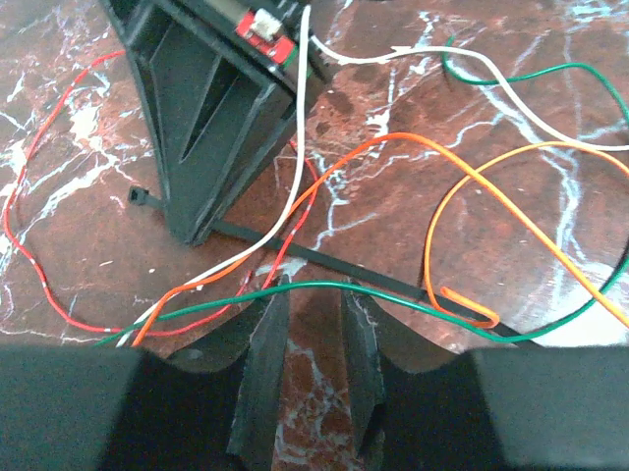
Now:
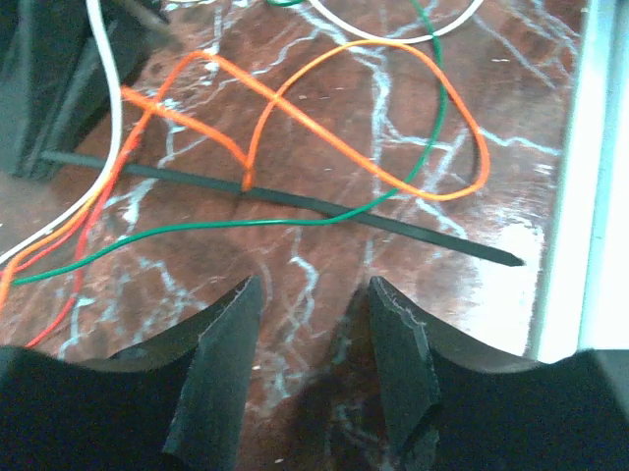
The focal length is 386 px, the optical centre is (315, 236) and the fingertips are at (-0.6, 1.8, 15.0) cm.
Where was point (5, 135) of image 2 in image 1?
[183, 208]
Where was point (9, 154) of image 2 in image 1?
[187, 225]
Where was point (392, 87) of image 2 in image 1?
[582, 200]
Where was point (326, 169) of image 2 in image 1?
[498, 283]
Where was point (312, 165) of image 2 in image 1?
[483, 275]
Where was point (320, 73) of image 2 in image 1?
[502, 168]
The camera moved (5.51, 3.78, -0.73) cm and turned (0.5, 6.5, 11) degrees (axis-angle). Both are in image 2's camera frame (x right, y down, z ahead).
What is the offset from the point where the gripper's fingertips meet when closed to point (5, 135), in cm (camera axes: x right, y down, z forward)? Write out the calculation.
Match in image 1: (183, 208)
Lens distortion: small
Without the rotation = (183, 208) rotated by (-0.5, -6.5, -11) degrees = (129, 241)
Parallax in x = 129 - 5 = 124 px
Pixels from centre = 129 - 315 = -186 px
Depth = (focal length × move right - pixels from centre × move ahead) / parallax = (386 × 5.51 - (-186) × (-0.73)) / 124 = (2126.86 - 135.78) / 124 = 1991.08 / 124 = 16.1 cm
Right of the camera ≈ -13.2 cm
Down from the camera ≈ -4.3 cm
From the fingertips = (right, down, depth) - fingertips = (-13.2, -4.3, 16.1) - (-0.6, 1.8, 15.0) = (-12.6, -6.1, 1.1) cm
Between the fingers? no
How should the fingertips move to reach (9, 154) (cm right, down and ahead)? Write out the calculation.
Match in image 1: (187, 225)
Lens distortion: small
Without the rotation = (187, 225) rotated by (-0.5, -6.5, -11) degrees = (137, 258)
Parallax in x = 137 - 9 = 128 px
Pixels from centre = 137 - 315 = -178 px
Depth = (focal length × move right - pixels from centre × move ahead) / parallax = (386 × 5.51 - (-178) × (-0.73)) / 128 = (2126.86 - 129.94) / 128 = 1996.92 / 128 = 15.6 cm
Right of the camera ≈ -12.6 cm
Down from the camera ≈ -3.4 cm
From the fingertips = (right, down, depth) - fingertips = (-12.6, -3.4, 15.6) - (-0.6, 1.8, 15.0) = (-12.0, -5.2, 0.6) cm
Between the fingers? no
